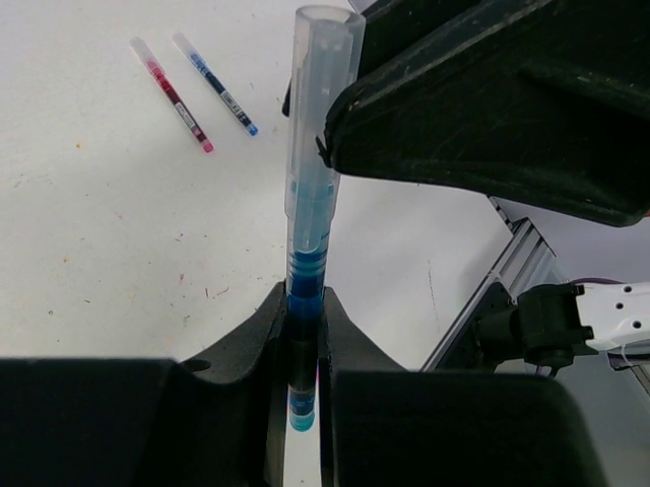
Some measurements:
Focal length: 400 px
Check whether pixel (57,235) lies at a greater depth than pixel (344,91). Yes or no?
Yes.

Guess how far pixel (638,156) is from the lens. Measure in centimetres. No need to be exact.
Along the camera's viewing axis, pixel (638,156) is 9 cm out.

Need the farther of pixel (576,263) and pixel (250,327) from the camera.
Of the pair pixel (576,263) and pixel (250,327), the one farther out is pixel (576,263).

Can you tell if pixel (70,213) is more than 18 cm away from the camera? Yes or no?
Yes.

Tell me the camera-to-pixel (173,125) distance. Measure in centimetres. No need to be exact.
In camera coordinates, pixel (173,125) has a depth of 41 cm.

